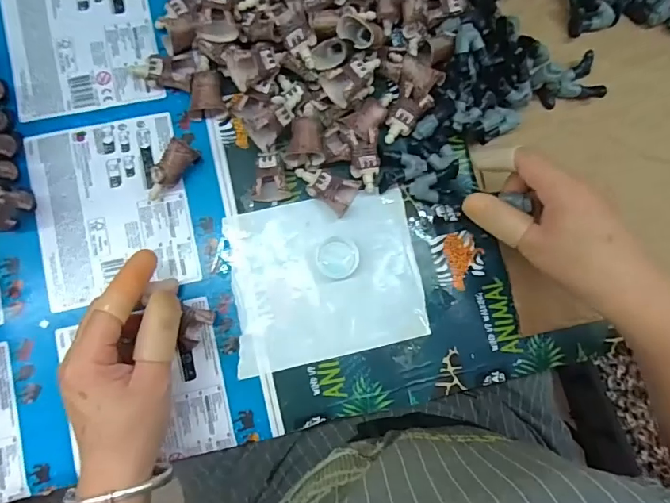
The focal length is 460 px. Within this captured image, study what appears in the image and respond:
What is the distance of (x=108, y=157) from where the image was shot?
34.8cm

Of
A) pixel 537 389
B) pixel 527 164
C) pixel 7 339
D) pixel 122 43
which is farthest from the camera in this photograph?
pixel 537 389

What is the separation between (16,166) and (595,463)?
3.883ft

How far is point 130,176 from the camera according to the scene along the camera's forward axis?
0.348 meters

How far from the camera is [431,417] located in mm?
391

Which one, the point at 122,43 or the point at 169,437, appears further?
the point at 122,43

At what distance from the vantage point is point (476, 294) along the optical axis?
1.183ft

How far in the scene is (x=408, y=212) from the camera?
1.199ft

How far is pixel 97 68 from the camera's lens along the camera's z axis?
0.353 meters

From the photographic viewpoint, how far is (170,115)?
1.172ft

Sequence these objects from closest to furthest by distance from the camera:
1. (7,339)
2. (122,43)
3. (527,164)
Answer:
(527,164) → (7,339) → (122,43)

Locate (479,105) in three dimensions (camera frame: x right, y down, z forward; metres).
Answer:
(0.114, -0.115, 0.359)

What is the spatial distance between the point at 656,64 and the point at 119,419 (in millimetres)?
511

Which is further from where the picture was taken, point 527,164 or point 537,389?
point 537,389

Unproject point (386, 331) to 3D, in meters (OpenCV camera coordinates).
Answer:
(0.039, 0.061, 0.346)

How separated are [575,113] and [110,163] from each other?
38.4 centimetres

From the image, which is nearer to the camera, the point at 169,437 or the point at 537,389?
the point at 169,437

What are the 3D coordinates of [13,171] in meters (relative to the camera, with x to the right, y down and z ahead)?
(-0.231, -0.057, 0.326)

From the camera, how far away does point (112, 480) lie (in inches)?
10.25

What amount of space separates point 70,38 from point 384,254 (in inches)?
11.73

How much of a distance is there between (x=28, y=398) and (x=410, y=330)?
279mm

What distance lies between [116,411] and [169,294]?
2.99 inches

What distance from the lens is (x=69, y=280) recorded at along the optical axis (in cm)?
33.5
